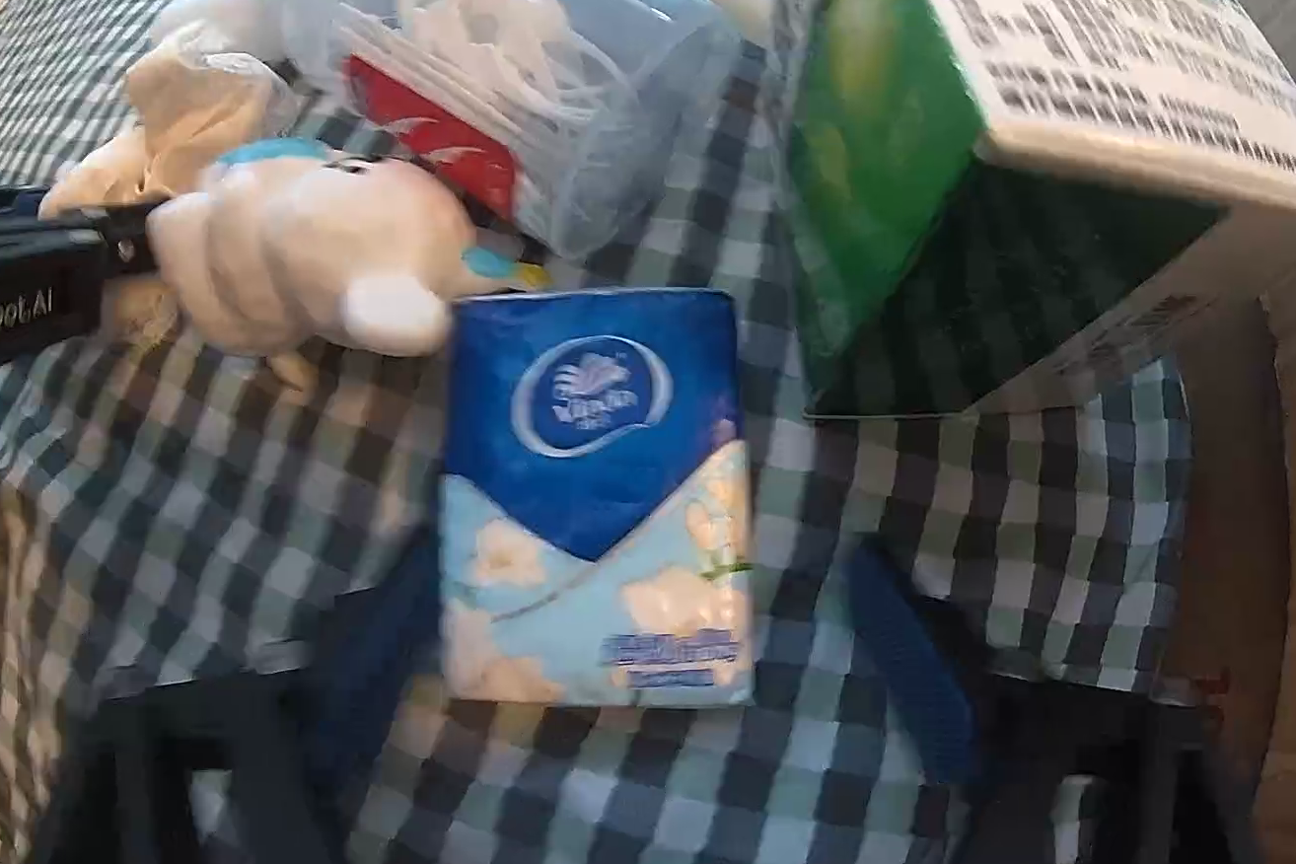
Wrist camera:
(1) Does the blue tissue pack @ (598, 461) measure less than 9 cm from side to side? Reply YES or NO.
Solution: YES.
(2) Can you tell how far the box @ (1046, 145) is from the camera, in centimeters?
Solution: Around 4.1 cm.
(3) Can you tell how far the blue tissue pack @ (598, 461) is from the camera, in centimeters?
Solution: Around 9.7 cm.
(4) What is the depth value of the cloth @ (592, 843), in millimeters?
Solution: Around 85 mm.
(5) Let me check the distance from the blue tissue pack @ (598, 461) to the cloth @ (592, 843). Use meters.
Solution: Around 0.071 m.
